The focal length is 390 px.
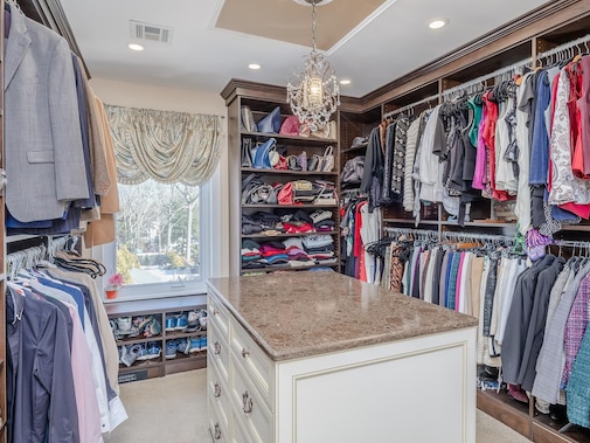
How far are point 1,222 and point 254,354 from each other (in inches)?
38.0

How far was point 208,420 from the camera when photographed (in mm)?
2383

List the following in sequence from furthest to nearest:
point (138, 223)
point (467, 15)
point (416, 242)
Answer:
point (138, 223) > point (416, 242) > point (467, 15)

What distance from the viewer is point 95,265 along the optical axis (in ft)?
7.81

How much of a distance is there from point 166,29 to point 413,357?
2412mm

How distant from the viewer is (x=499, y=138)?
2.26 metres

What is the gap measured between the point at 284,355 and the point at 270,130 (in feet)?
9.36

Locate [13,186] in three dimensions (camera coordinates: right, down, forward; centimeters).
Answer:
(-97, -12, 141)

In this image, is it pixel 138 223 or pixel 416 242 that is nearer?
pixel 416 242

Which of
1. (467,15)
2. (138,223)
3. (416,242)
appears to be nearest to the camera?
(467,15)

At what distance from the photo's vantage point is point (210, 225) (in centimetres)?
391

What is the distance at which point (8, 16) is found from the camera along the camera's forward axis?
1459 millimetres

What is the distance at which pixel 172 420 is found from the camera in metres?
2.56

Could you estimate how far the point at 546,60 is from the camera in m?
2.26

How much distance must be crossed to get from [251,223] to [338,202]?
911 millimetres

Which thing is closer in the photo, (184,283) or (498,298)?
(498,298)

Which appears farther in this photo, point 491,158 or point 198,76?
point 198,76

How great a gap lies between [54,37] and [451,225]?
2771mm

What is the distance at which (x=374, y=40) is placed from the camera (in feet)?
8.58

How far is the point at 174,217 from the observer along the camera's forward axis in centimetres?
384

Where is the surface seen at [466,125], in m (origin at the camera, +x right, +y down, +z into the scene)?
(1.18, -0.66, 2.61)

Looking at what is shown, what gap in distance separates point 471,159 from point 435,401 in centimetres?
167

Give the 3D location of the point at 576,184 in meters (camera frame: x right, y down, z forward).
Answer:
(1.39, -0.18, 1.85)
